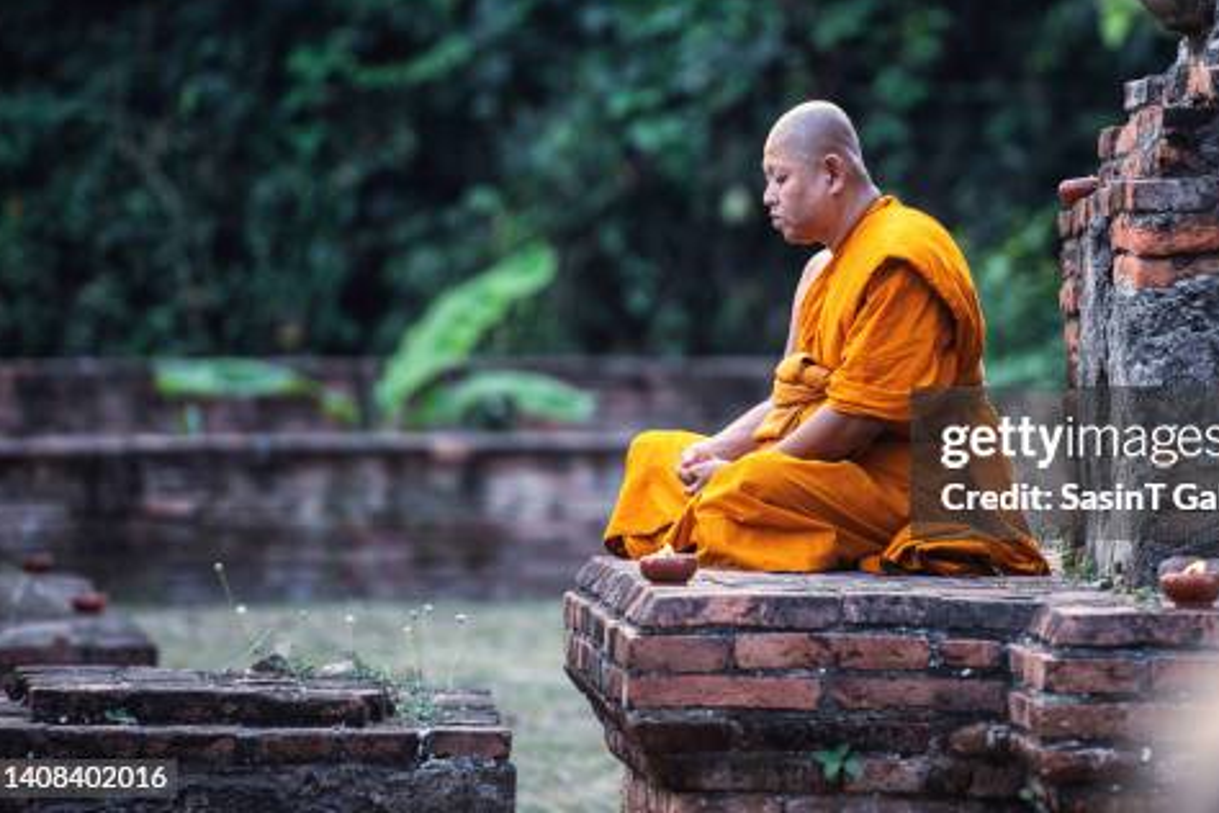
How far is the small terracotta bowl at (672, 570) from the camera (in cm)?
874.2
